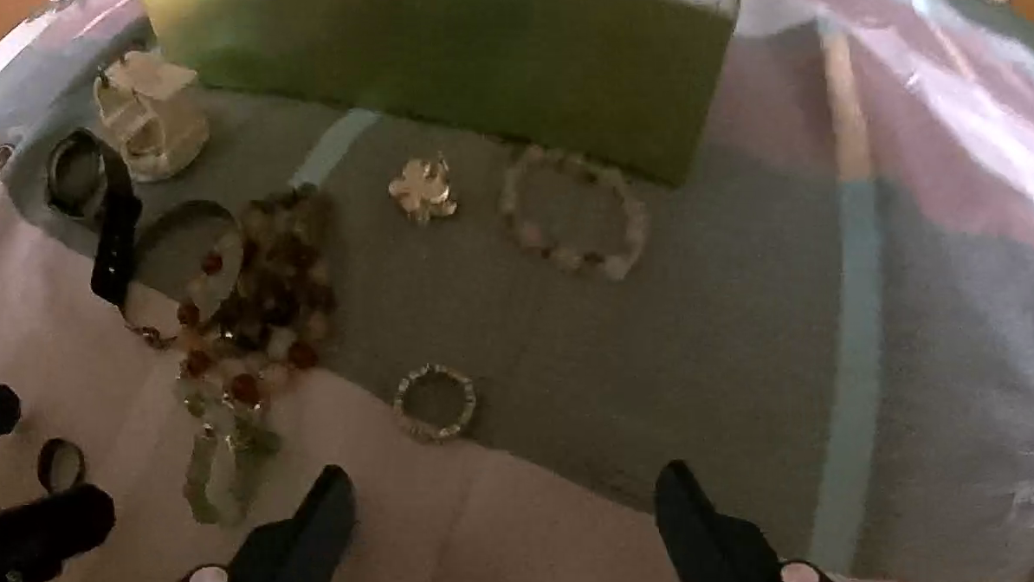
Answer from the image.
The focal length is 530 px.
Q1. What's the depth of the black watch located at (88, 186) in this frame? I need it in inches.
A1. 7.5in

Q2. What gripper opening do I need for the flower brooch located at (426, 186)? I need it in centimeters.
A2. 2.0cm

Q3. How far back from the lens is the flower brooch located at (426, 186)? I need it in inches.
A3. 6.7in

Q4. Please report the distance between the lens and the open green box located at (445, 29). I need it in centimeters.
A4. 16.1cm

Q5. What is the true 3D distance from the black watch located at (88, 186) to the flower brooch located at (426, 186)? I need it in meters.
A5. 0.178m

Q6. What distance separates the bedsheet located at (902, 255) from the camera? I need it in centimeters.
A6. 16.3cm

